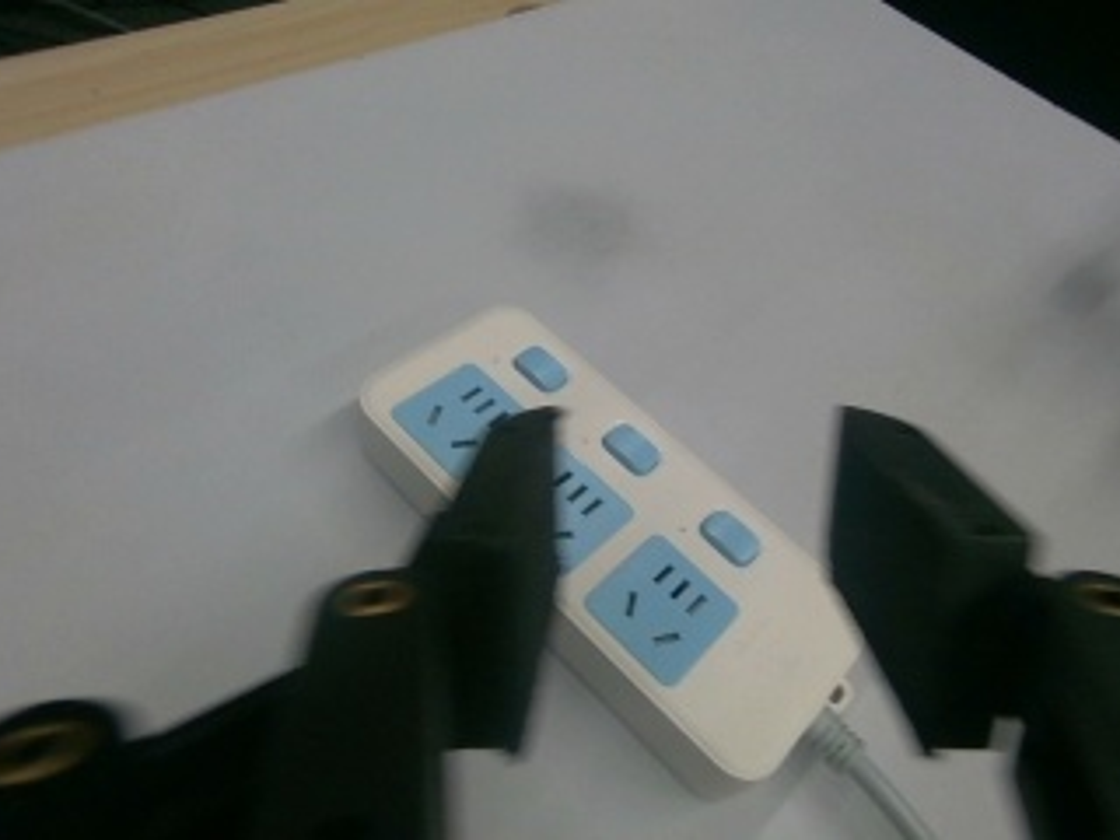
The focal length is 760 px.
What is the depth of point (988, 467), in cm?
31.7
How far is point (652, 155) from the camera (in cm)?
39.2
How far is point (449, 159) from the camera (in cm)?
35.5
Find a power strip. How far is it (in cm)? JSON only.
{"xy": [670, 607], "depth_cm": 21.7}
